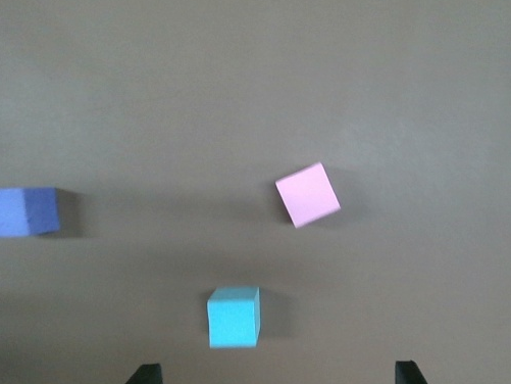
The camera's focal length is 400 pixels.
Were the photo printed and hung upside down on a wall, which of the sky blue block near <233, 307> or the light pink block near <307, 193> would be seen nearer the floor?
the light pink block
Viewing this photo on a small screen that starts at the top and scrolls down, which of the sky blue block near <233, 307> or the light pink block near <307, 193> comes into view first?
the light pink block
